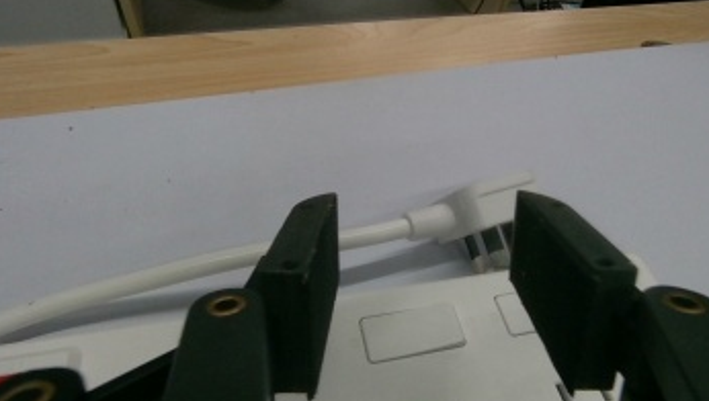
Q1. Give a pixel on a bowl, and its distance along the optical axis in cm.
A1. Can't see any bowl

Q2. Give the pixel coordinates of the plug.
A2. (474, 205)

